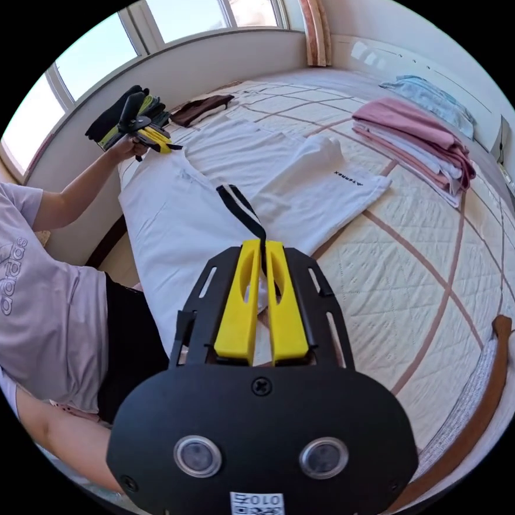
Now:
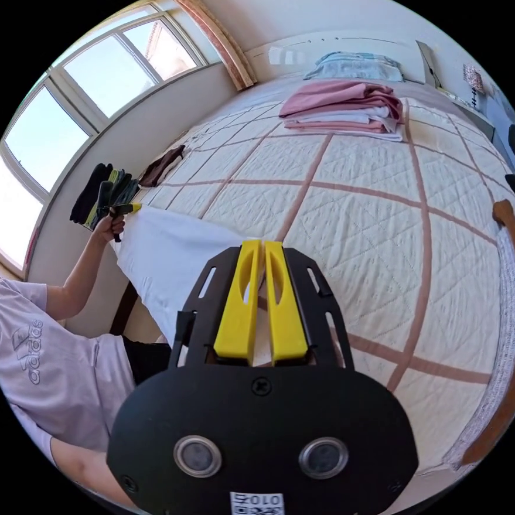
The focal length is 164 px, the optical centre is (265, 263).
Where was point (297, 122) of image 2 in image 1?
[368, 131]
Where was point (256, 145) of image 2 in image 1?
[314, 131]
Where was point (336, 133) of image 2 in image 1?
[401, 163]
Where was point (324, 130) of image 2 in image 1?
[391, 154]
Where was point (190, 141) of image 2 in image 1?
[240, 94]
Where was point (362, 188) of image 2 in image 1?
[407, 242]
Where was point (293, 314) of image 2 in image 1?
moved
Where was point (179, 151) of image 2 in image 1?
[225, 100]
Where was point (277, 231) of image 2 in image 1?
[309, 248]
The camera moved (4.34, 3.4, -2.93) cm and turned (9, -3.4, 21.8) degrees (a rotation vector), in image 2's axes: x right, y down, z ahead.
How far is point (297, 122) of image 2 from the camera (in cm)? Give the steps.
Match in image 1: (368, 131)
Lens distortion: too large to triangulate
Depth ≈ 31.1 cm
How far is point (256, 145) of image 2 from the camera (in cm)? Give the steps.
Match in image 1: (314, 131)
Lens distortion: too large to triangulate
Depth ≈ 36.9 cm
